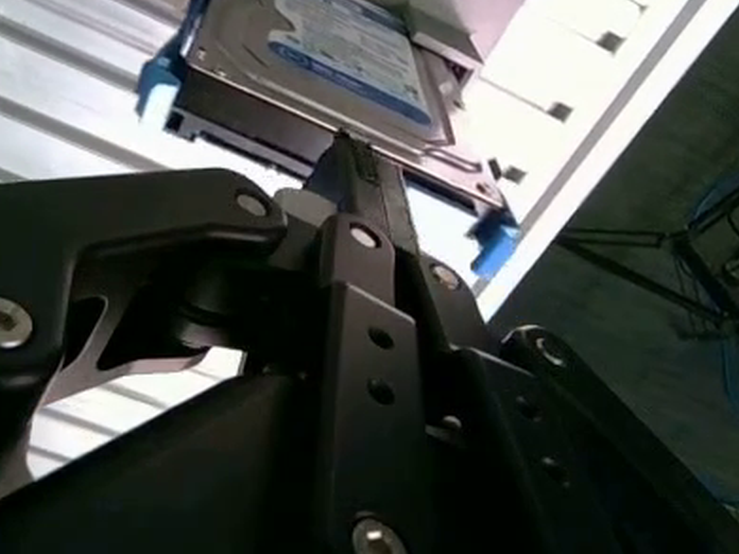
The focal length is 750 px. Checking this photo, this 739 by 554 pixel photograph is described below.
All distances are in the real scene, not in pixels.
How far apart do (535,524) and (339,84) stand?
17.2 centimetres

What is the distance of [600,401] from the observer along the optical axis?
0.396 feet

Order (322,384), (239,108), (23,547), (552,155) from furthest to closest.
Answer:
1. (552,155)
2. (239,108)
3. (322,384)
4. (23,547)

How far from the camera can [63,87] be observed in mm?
348

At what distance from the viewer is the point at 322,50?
0.799 ft

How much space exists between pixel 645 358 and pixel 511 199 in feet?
4.202

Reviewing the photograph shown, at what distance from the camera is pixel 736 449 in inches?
69.11

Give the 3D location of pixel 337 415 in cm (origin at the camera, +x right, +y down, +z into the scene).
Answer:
(-0.4, 1.5, 8.1)

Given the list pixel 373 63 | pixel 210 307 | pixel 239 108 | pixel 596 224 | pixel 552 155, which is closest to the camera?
pixel 210 307

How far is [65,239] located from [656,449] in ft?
0.294

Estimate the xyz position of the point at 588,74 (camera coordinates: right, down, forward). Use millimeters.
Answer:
(105, -98, 365)

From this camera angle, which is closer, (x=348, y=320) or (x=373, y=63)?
(x=348, y=320)

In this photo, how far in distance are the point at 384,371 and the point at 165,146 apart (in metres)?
0.307

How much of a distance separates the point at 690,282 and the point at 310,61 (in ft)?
4.101

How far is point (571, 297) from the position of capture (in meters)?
1.477

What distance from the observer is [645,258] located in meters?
1.373

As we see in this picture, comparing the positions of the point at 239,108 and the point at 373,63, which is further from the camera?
the point at 373,63

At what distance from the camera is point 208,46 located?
20.3 centimetres

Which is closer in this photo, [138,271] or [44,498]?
[44,498]

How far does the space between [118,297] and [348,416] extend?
0.125ft

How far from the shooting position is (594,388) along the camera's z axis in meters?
0.123

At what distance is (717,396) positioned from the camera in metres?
1.653

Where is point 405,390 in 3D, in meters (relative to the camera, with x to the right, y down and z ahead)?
(0.004, 0.014, 0.092)
